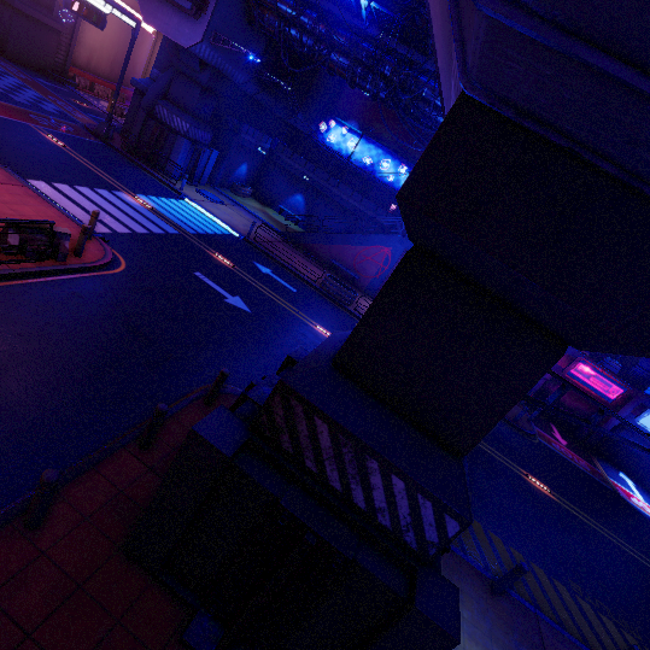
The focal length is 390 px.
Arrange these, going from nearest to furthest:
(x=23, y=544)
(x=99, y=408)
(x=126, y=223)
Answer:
(x=23, y=544) < (x=99, y=408) < (x=126, y=223)

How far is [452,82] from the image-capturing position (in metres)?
5.34

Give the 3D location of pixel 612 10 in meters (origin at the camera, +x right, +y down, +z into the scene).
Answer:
(1.31, -1.44, 1.84)

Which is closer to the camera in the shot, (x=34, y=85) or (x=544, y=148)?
(x=544, y=148)

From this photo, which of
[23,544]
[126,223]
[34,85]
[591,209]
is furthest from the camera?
[34,85]

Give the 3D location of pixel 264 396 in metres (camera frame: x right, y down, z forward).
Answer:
(-1.03, 1.20, 6.44)

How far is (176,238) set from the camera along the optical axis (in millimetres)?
18014

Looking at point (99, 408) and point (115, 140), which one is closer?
point (99, 408)

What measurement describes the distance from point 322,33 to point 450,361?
22509mm

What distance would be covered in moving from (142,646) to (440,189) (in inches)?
264

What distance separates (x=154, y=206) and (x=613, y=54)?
21.3 metres

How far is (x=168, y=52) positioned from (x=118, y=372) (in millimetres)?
27541

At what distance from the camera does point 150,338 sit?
35.1 feet

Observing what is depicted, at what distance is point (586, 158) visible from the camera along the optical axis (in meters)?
3.45

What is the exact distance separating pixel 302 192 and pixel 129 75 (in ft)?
92.3

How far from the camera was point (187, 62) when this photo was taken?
2407cm

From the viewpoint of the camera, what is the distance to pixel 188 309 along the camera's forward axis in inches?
518

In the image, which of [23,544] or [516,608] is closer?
[23,544]

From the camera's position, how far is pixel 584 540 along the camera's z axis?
581 inches

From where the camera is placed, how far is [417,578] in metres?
4.79

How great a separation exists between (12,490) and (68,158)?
62.3 feet

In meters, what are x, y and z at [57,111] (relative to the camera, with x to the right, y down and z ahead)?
(-17.80, -14.14, 25.29)

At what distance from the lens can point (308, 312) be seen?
19154 millimetres
